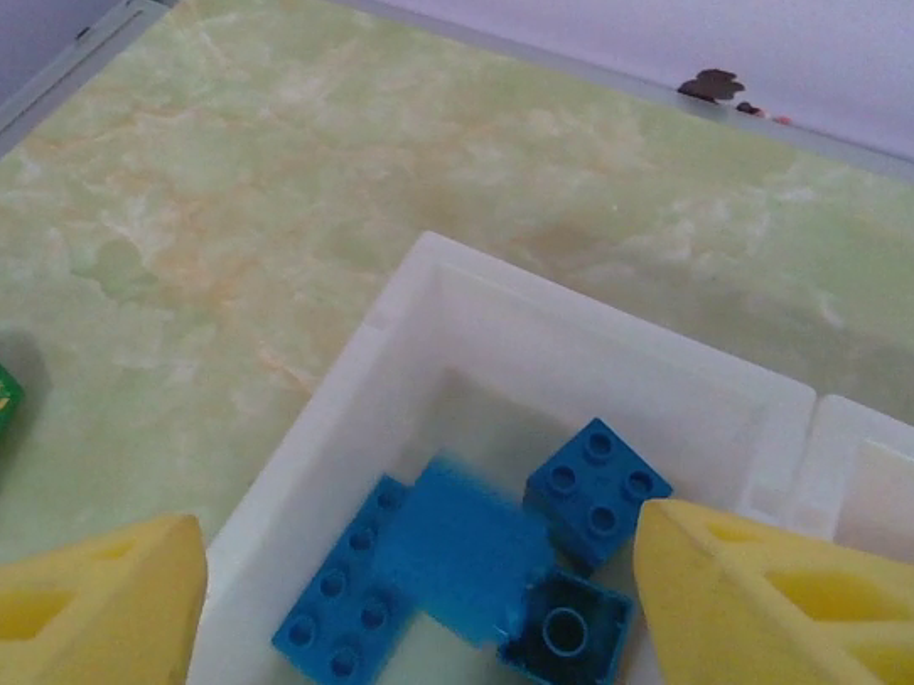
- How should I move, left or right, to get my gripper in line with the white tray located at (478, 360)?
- right
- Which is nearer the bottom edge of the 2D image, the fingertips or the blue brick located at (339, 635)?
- the blue brick located at (339, 635)
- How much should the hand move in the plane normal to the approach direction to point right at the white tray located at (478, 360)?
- right: 1.0 inches; down: 2.3 inches
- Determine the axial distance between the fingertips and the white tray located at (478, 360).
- 5.7 inches
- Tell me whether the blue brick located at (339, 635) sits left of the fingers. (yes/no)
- yes
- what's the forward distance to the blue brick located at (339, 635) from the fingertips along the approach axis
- 2.7 inches
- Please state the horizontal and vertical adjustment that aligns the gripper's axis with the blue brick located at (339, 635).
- left: 0.9 inches; down: 4.4 inches
